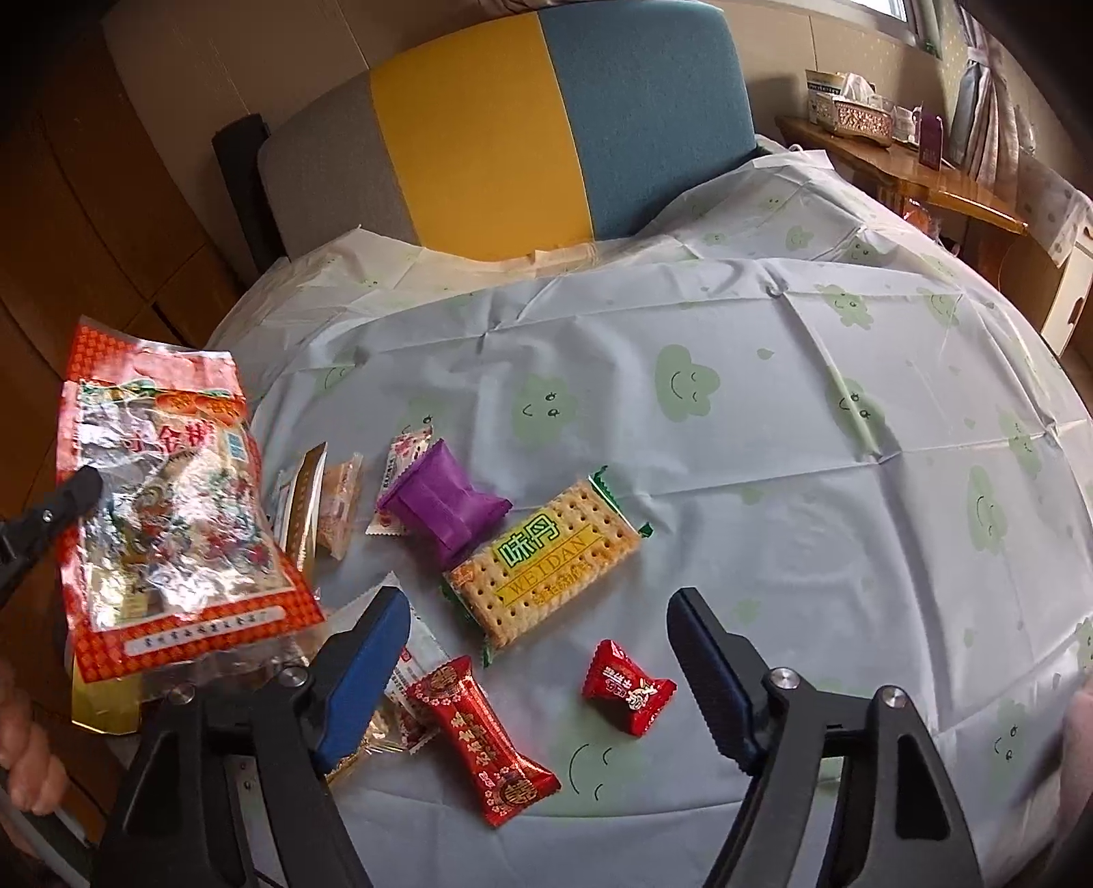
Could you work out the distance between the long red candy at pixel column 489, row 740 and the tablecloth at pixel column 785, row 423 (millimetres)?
approx 241 mm
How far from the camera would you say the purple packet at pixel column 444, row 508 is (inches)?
8.8 in or so.
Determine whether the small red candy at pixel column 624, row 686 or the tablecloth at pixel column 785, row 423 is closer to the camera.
The small red candy is closest.
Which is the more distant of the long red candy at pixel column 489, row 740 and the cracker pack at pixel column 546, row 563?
The cracker pack sits farther back.
